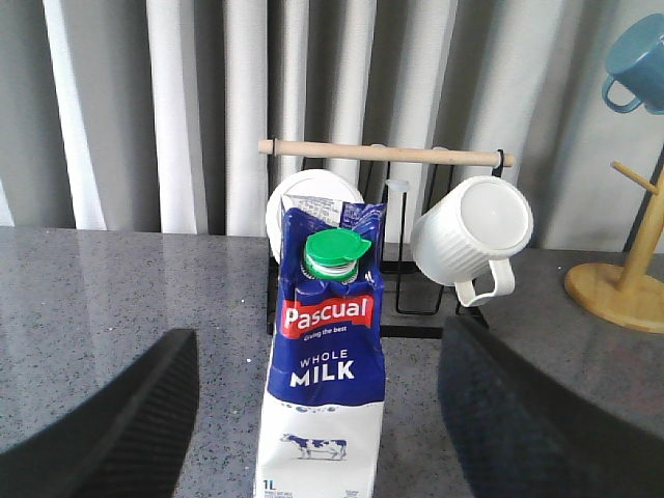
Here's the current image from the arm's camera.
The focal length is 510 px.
Work out whether pixel <628, 349> or pixel <455, 113> is the more distant one.
Pixel <455, 113>.
How far does pixel <94, 363> lie from the point of view of this shot?
0.448 m.
closer one? pixel <334, 258> / pixel <627, 80>
Pixel <334, 258>.
What's the camera's distance to pixel <91, 411>?
0.077 m.
Could you check if pixel <376, 289> is closer to the camera than 0.11 m? Yes or no?
No.
What is the true 3D distance from pixel <94, 363> to pixel <455, 113>?
0.500 m.
